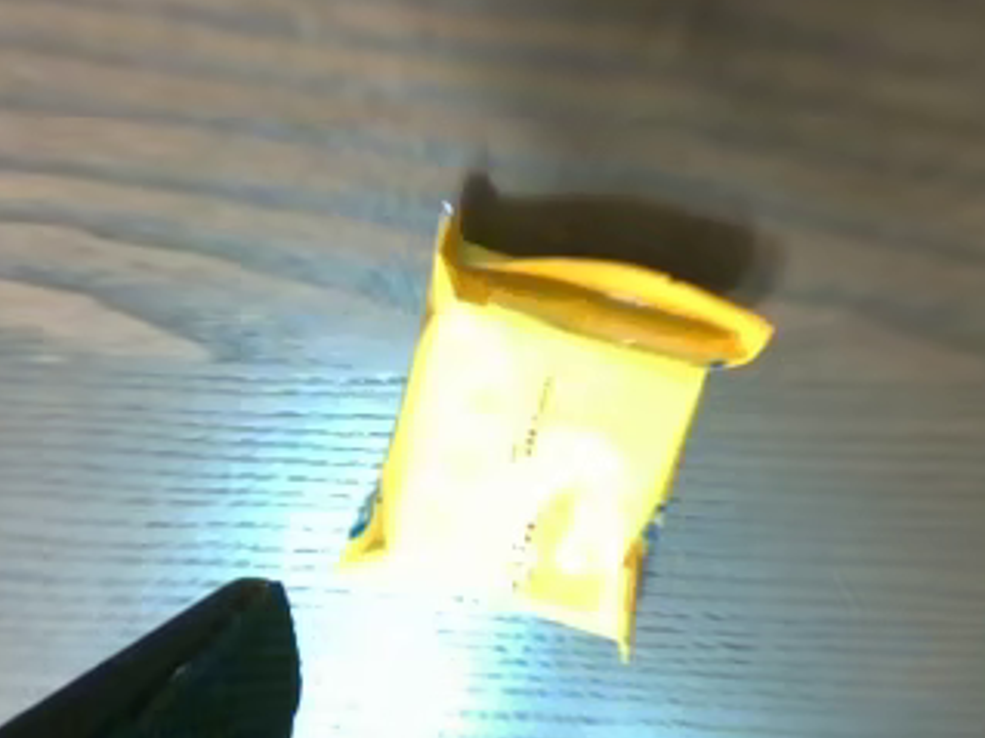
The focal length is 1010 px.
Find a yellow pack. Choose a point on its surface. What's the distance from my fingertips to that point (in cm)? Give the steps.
Where the fingertips would meet: pixel (634, 634), depth ≈ 9.5 cm
Yellow pack: pixel (569, 344), depth ≈ 17.5 cm
Ahead = object depth - fingertip depth = 17.5 - 9.5 = 8.0 cm
Right of the fingertips ≈ -1.2 cm
Down from the fingertips ≈ -2.2 cm
Distance = √(ahead² + right² + down²) = √(8.0² + (-1.2)² + (-2.2)²) = 8.4 cm
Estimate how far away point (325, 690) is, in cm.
21.0
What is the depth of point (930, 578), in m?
0.211
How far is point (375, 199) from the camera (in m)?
0.195
